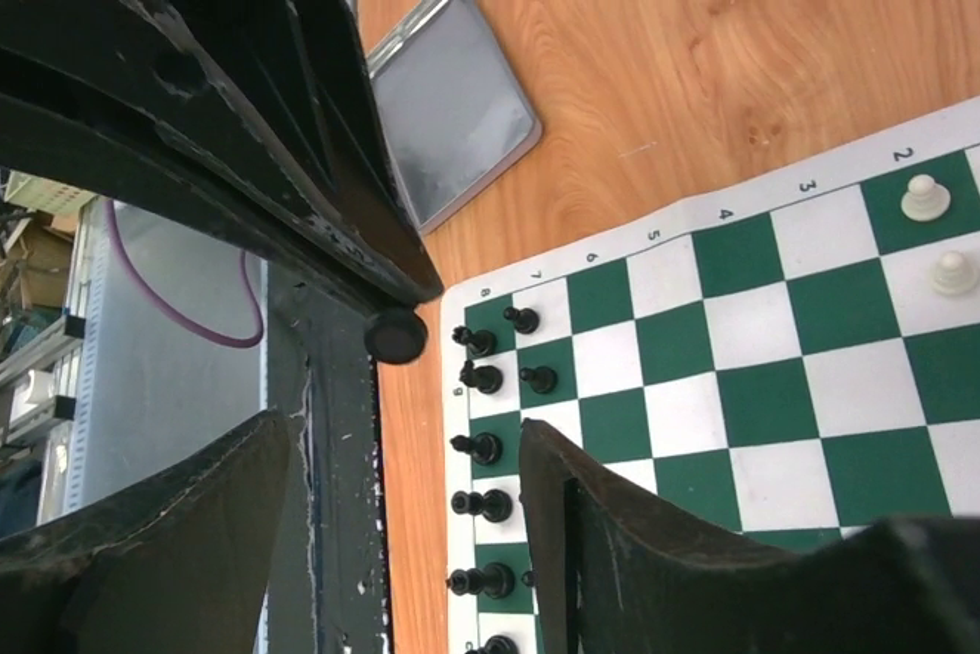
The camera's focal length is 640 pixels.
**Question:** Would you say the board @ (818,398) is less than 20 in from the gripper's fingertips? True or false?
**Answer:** True.

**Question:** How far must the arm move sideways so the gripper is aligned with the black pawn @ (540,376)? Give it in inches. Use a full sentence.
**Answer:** Compared with the fingertips, the black pawn @ (540,376) sits off to the side by 2.7 in to the right.

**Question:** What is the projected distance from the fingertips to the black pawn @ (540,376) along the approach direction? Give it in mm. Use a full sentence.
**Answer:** To be level with the black pawn @ (540,376), the gripper must still advance 138 mm.

